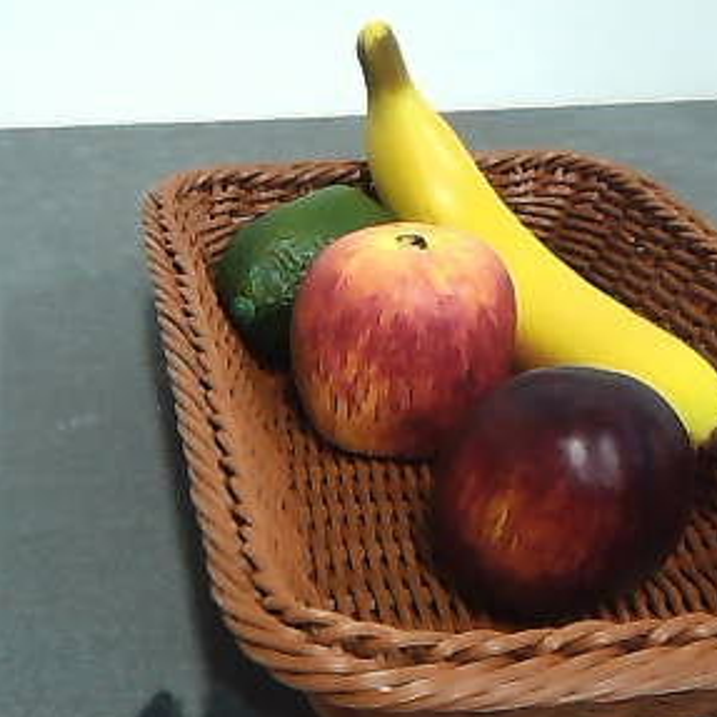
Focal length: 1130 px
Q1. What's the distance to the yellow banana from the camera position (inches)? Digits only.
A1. 16.2

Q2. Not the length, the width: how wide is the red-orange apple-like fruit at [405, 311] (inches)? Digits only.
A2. 2.6

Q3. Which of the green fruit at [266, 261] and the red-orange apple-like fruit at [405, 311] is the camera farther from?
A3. green fruit

